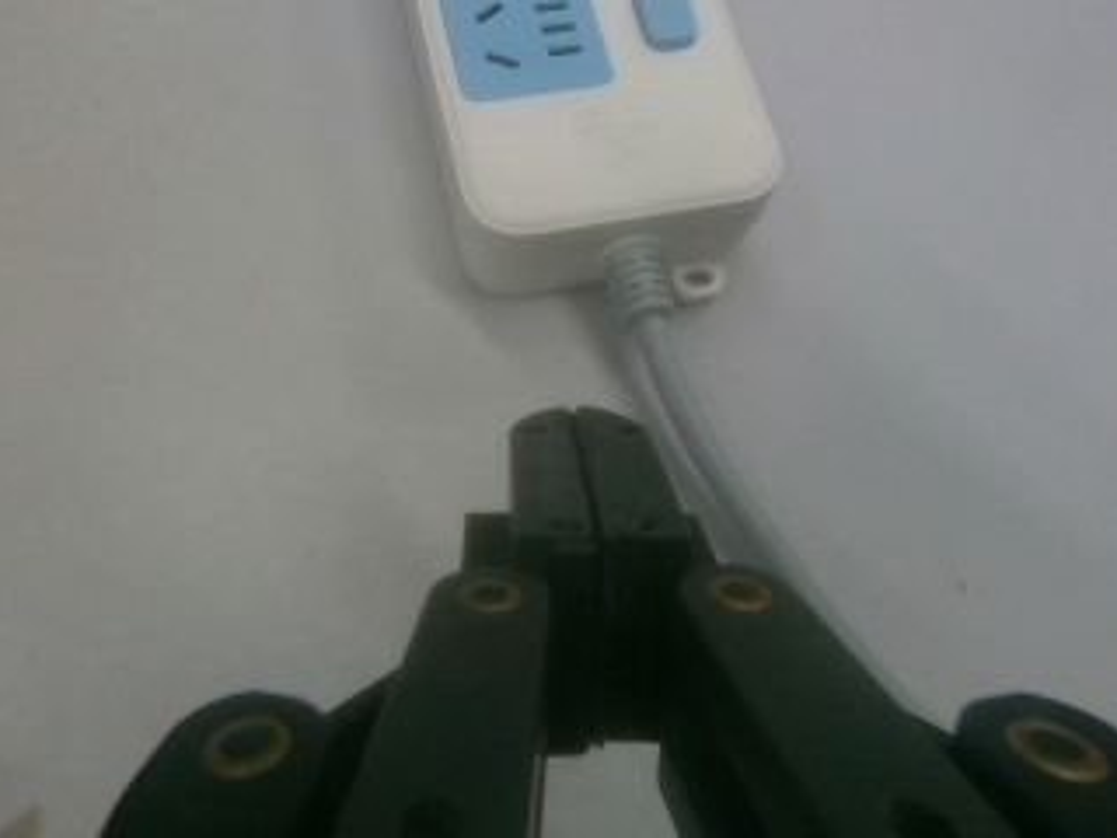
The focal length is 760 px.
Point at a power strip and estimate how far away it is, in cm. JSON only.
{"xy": [605, 141], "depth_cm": 16.1}
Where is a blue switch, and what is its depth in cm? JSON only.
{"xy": [661, 40], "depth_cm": 16.8}
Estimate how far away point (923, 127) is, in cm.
20.4
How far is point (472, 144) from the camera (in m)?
0.159
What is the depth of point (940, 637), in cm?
16.4
